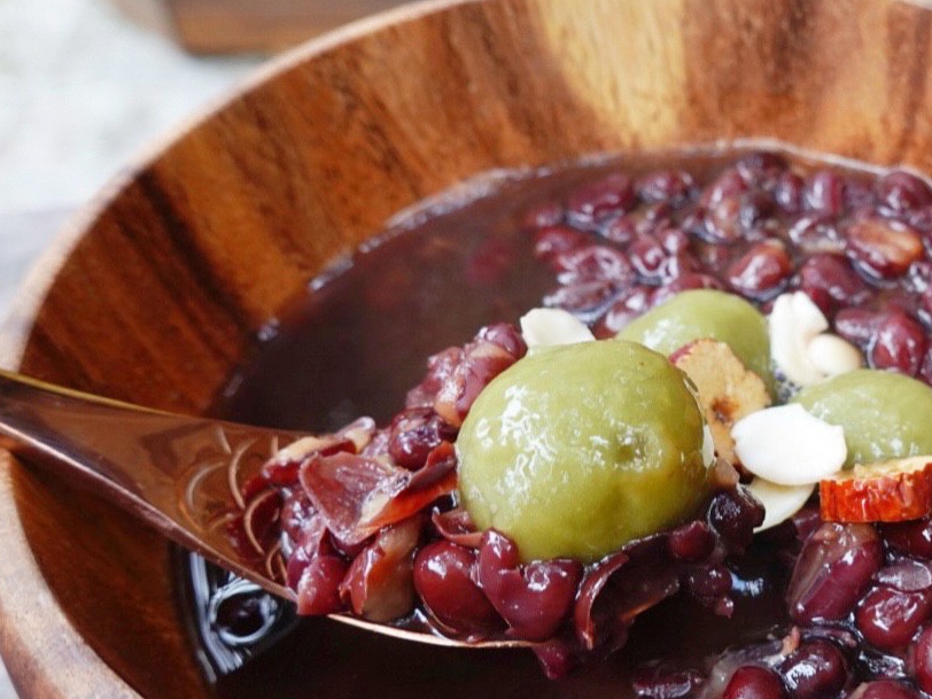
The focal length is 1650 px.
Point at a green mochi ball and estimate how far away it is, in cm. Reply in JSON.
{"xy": [584, 450], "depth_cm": 17.6}
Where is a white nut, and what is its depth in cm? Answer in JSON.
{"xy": [789, 444], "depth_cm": 19.2}
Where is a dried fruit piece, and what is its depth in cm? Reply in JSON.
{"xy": [883, 491], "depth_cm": 18.3}
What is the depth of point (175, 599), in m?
0.19
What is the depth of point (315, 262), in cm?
23.6
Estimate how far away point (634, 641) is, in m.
0.18
